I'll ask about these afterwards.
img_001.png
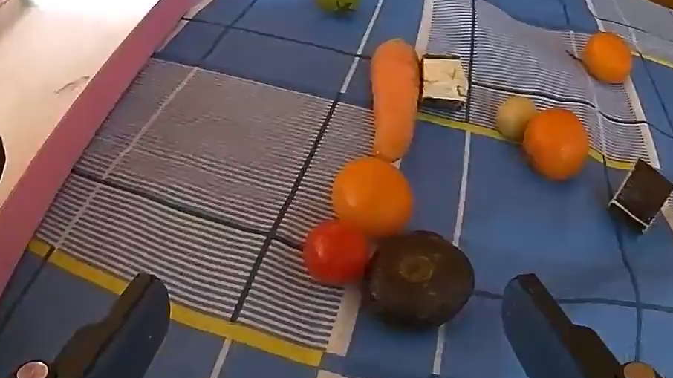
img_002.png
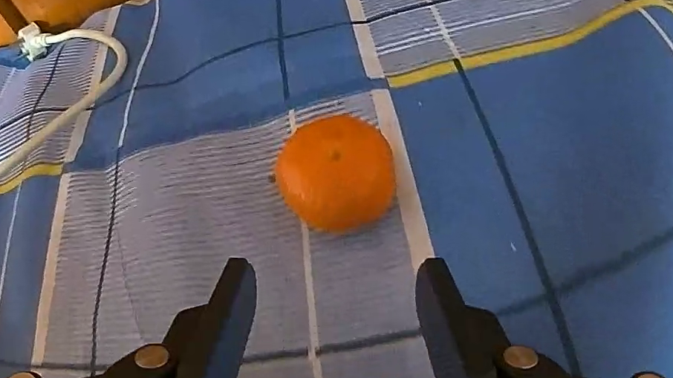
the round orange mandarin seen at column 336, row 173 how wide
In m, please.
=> 0.040m
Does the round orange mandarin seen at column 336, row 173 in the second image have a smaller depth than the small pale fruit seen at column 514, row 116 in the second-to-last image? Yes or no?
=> yes
